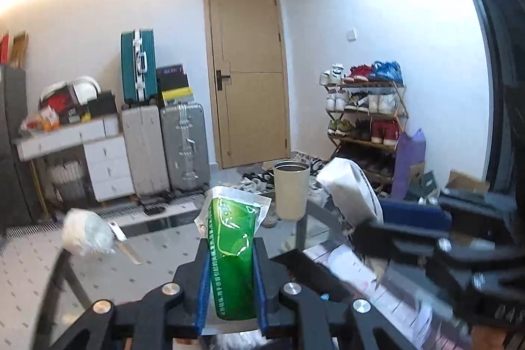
Query: how long is the beige cup located at (290, 191) actually, not in the image
I need it in centimetres. Digits only.
Result: 14.5
Query: I want to know how far the beige cup located at (290, 191) is from the camera. I need it in centimetres. Digits only.
Result: 48.8
Query: Check whether the width of the beige cup located at (290, 191) is under 20 centimeters.
Result: Yes
Query: Ranking the green packet located at (233, 255) and the crumpled white bag located at (88, 232) by distance from the camera, which comes out farther?
Result: crumpled white bag
